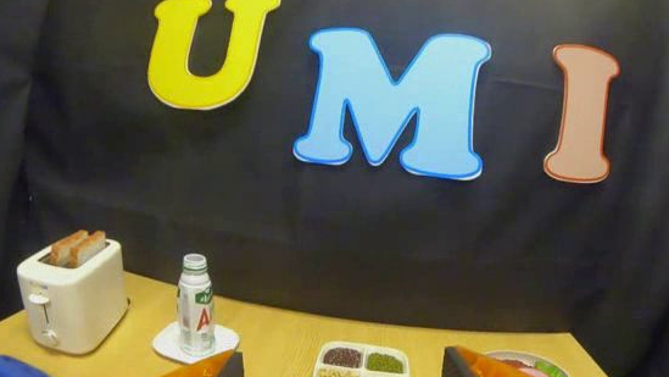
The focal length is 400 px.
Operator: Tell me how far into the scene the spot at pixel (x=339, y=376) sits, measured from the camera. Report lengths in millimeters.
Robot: 590
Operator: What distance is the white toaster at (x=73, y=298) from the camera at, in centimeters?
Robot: 52.1
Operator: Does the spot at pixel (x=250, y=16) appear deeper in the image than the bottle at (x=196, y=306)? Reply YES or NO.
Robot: YES
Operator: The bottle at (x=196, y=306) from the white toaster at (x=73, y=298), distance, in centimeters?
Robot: 21.1
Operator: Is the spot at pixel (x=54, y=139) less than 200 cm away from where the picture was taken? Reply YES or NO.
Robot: YES
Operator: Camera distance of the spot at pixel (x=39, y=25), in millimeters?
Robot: 844
